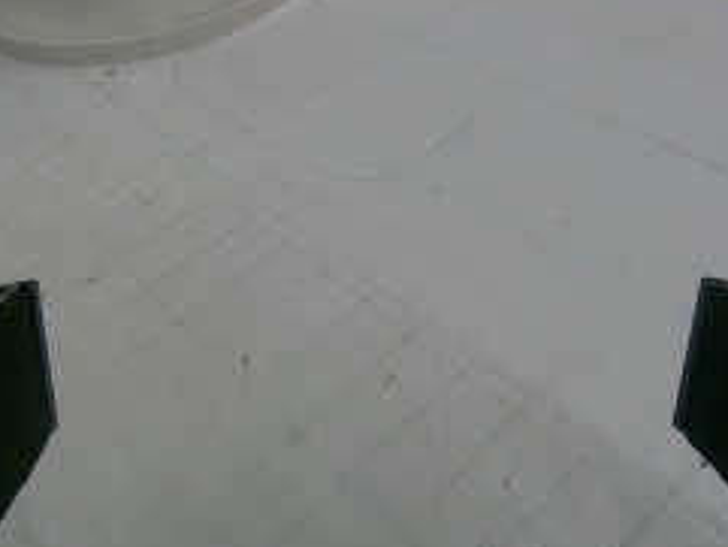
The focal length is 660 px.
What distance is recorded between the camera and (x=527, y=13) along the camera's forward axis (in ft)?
1.09

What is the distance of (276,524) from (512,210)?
136mm

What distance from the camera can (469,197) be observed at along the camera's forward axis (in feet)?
0.81

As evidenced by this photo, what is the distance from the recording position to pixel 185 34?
1.061 feet

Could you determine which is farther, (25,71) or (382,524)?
(25,71)

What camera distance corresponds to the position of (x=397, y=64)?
1.012ft

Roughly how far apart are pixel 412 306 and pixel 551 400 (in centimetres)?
5.0

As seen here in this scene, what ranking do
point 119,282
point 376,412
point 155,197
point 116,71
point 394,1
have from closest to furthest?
point 376,412, point 119,282, point 155,197, point 116,71, point 394,1

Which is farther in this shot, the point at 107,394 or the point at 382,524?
the point at 107,394

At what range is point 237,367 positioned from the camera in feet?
0.65

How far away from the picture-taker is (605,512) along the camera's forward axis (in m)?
0.17

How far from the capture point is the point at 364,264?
0.740 feet

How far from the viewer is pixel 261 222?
24.1 cm

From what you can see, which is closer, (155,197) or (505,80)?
(155,197)

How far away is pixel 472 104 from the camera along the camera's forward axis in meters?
0.28

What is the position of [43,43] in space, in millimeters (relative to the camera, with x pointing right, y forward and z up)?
(-163, 319, 118)

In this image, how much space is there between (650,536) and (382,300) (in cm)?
9.7

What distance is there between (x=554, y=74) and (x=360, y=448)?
0.20 m

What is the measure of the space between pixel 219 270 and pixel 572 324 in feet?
0.38

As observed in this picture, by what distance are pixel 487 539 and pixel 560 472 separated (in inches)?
1.06

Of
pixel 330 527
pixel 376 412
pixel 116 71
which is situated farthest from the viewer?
pixel 116 71

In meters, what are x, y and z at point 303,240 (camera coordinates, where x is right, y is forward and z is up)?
(-0.022, 0.234, 0.012)

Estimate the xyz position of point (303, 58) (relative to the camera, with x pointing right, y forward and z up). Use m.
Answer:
(-0.030, 0.316, 0.103)
